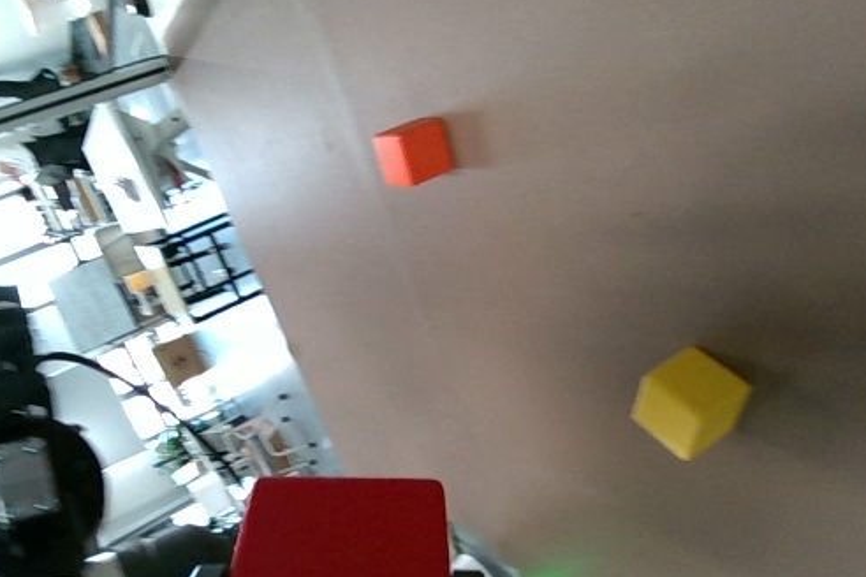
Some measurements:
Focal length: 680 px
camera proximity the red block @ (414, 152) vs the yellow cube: the yellow cube
